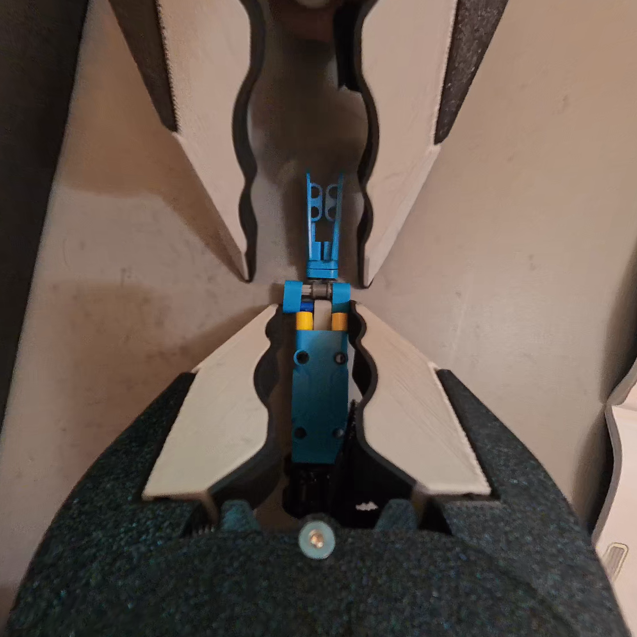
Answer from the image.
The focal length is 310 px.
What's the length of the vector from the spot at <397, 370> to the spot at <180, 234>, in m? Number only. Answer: 0.127
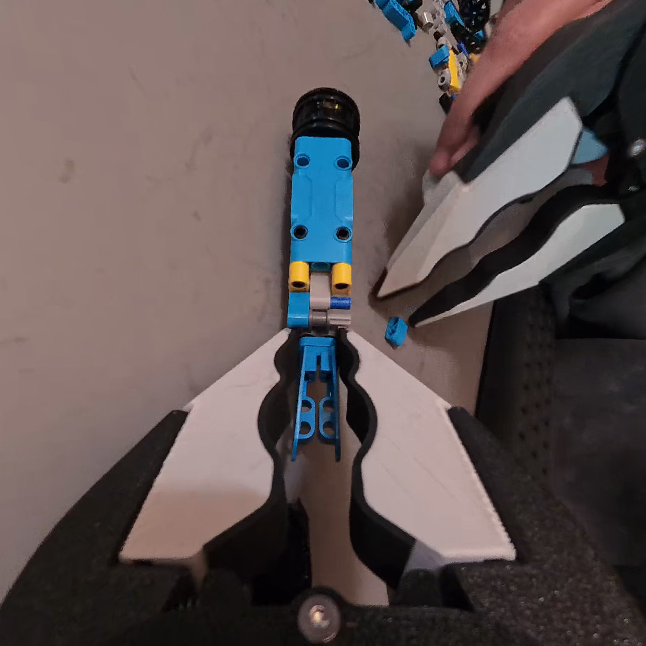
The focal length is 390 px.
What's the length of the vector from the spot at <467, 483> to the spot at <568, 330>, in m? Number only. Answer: 0.408
